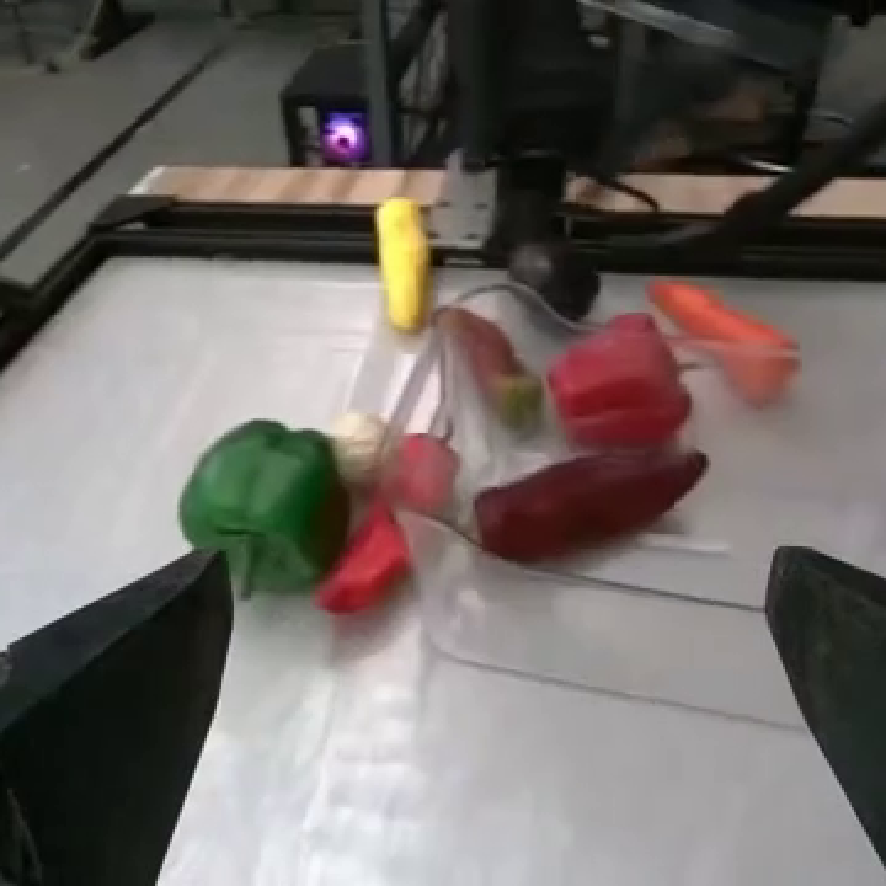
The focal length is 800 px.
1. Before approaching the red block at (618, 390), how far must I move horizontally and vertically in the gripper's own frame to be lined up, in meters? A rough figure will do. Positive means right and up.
+0.10, -0.06
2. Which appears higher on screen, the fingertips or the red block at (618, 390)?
the red block at (618, 390)
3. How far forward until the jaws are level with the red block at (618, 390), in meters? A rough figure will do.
0.33
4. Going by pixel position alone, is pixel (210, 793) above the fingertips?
no
